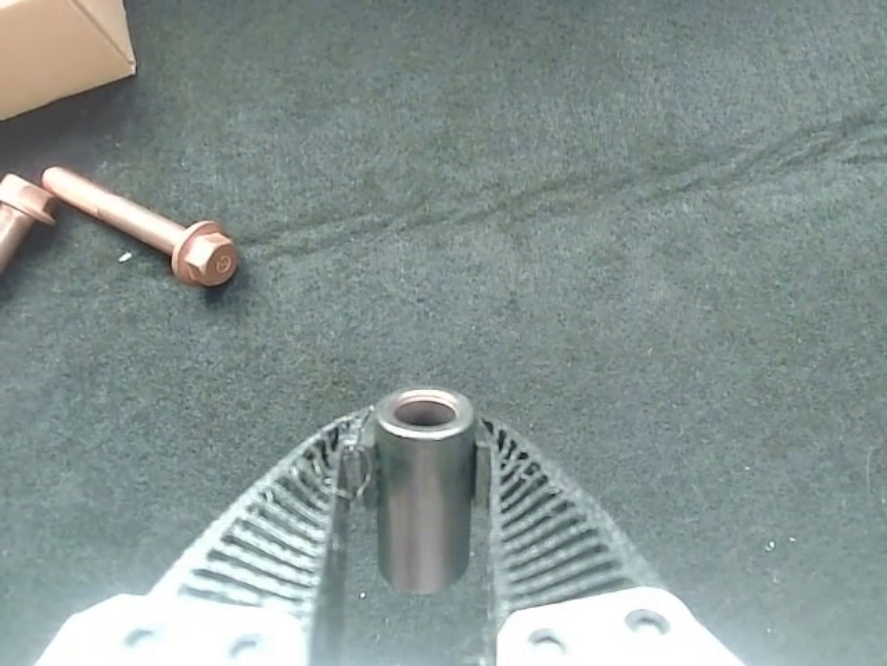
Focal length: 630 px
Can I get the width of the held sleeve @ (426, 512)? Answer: 19 millimetres.
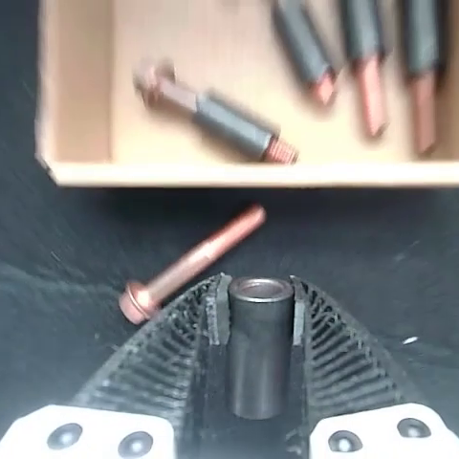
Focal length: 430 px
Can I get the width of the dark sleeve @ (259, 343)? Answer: 18 millimetres.
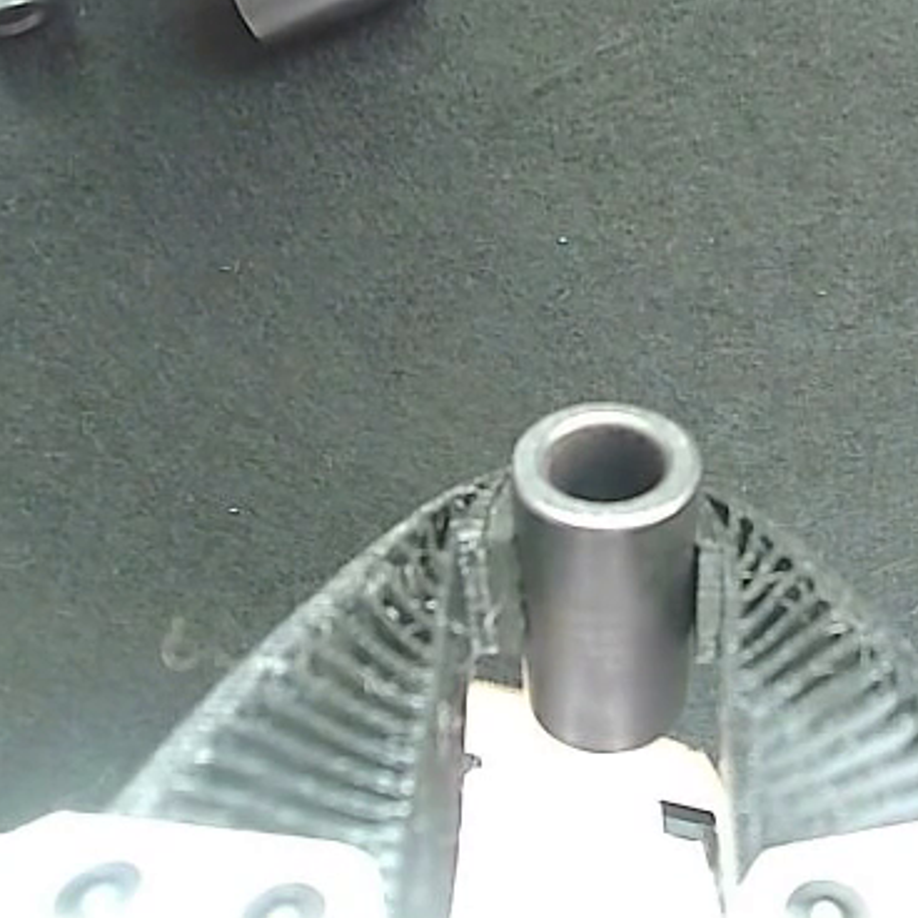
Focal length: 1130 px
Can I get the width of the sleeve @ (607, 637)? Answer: 19 millimetres.
